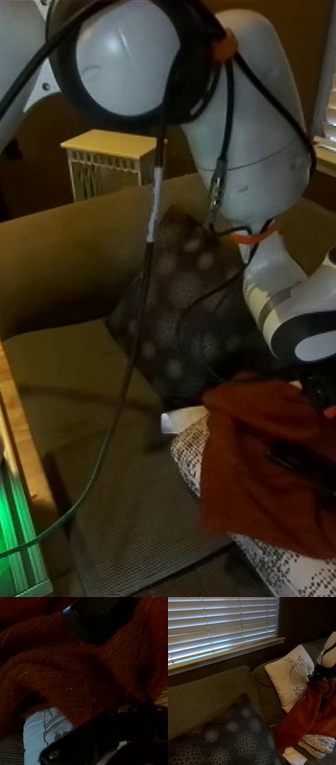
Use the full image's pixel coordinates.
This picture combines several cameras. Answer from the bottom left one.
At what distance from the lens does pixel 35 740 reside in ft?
0.789

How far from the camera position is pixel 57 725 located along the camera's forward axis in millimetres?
233

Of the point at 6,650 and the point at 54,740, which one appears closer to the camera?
the point at 54,740

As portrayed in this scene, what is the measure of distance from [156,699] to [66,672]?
0.360ft

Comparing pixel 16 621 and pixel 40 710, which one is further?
pixel 40 710

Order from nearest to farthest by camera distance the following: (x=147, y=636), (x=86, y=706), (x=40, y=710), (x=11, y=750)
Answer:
(x=147, y=636) → (x=86, y=706) → (x=40, y=710) → (x=11, y=750)

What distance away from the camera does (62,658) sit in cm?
21.1

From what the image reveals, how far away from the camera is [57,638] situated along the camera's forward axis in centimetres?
22.6

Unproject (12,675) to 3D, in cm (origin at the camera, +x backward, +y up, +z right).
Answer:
(-23.7, 0.7, -9.1)

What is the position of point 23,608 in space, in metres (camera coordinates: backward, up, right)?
(-0.219, 0.087, -0.072)

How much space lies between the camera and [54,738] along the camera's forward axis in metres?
0.224

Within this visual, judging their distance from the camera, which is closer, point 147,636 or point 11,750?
point 147,636

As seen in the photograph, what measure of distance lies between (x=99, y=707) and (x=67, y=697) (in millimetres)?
38

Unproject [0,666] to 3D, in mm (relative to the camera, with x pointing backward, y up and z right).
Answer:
(-260, 20, -115)

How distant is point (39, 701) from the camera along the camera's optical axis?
0.270 metres

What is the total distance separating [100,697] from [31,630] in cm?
12.4

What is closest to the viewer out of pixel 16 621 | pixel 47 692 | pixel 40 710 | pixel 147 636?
pixel 147 636

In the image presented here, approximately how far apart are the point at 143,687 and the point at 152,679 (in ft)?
0.042

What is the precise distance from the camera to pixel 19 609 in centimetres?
21.9

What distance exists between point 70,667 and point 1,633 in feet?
0.344

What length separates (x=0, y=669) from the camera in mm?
260

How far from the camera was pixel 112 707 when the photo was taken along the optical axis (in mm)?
177
